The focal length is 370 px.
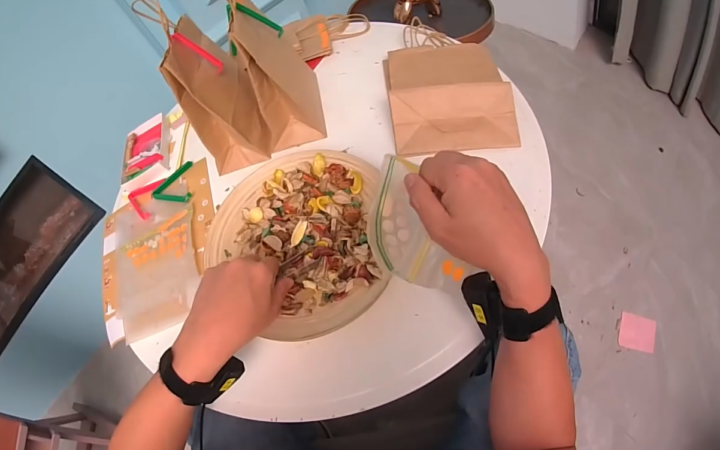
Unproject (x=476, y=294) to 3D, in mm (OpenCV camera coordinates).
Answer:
(116, 66, 346)

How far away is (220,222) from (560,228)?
1018 millimetres

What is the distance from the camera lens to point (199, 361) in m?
0.333

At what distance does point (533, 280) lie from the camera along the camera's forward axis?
293mm

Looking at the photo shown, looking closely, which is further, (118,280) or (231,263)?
(118,280)

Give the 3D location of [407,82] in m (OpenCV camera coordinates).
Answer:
(0.093, -0.256, 0.631)

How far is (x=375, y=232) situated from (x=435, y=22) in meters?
1.022

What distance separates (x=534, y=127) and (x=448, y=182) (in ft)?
1.221

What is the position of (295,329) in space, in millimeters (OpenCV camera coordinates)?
(-81, 134, 452)

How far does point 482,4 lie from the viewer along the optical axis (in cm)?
106.9

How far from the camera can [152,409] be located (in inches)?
12.39

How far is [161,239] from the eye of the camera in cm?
61.2

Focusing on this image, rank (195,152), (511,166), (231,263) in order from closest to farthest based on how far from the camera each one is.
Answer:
(231,263), (511,166), (195,152)

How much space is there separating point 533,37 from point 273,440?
1.958 metres

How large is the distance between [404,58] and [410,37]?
0.095 metres

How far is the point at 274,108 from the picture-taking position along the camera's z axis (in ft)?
1.939

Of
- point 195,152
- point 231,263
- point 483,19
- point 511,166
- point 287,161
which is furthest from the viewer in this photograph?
point 483,19

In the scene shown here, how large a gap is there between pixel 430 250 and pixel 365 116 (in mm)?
390

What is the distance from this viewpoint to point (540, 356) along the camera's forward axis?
11.82 inches

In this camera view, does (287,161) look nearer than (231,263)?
No

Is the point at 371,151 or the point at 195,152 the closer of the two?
the point at 371,151

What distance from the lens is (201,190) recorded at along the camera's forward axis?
0.658 m

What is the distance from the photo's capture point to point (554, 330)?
0.301 meters
